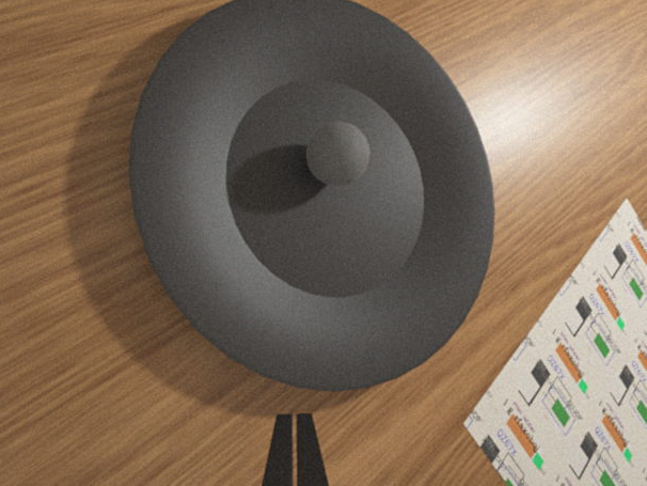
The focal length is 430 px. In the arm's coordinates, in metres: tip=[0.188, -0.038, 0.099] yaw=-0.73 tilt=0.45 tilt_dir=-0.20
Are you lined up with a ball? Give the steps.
Ball: at (337, 154)
Where the gripper would land: (193, 364)
Gap right in the image: about 0.074 m
Gap up in the image: about 0.118 m
Image right, in the arm's axes = (cos(yaw), sin(yaw)) = (cos(-0.73), sin(-0.73)) = (0.745, -0.667)
Image up, in the arm's axes = (-sin(yaw), cos(yaw)) = (0.667, 0.745)
Move = gap right * image right + gap up * image up = 0.074 * (0.745, -0.667) + 0.118 * (0.667, 0.745) = (0.134, 0.039) m
Goal = tip + move = (0.188, -0.038) + (0.134, 0.039) = (0.322, 0.001) m
Length of the move = sqrt(0.134^2 + 0.039^2) = 0.140 m
Lined up (within 0.02 m)? 0.140 >= 0.02, so no
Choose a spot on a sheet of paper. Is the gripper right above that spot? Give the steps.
Sheet of paper: at (578, 376)
Where the gripper would land: (193, 364)
Gap right in the image: about 0.322 m
Gap up in the image: about -0.036 m
Image right, in the arm's axes = (cos(yaw), sin(yaw)) = (cos(-0.73), sin(-0.73)) = (0.745, -0.667)
Image up, in the arm's axes = (-sin(yaw), cos(yaw)) = (0.667, 0.745)
Move = gap right * image right + gap up * image up = 0.322 * (0.745, -0.667) + (-0.036) * (0.667, 0.745) = (0.216, -0.242) m
Goal = tip + move = (0.188, -0.038) + (0.216, -0.242) = (0.404, -0.280) m
Length of the move = sqrt(0.216^2 + (-0.242)^2) = 0.324 m
Lined up (within 0.02 m)? 0.324 >= 0.02, so no
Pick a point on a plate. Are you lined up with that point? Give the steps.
Plate: at (289, 233)
Where the gripper would land: (193, 364)
Gap right in the image: about 0.058 m
Gap up in the image: about 0.076 m
Image right, in the arm's axes = (cos(yaw), sin(yaw)) = (cos(-0.73), sin(-0.73)) = (0.745, -0.667)
Image up, in the arm's axes = (-sin(yaw), cos(yaw)) = (0.667, 0.745)
Move = gap right * image right + gap up * image up = 0.058 * (0.745, -0.667) + 0.076 * (0.667, 0.745) = (0.094, 0.018) m
Goal = tip + move = (0.188, -0.038) + (0.094, 0.018) = (0.282, -0.020) m
Length of the move = sqrt(0.094^2 + 0.018^2) = 0.096 m
Lined up (within 0.02 m)? 0.096 >= 0.02, so no
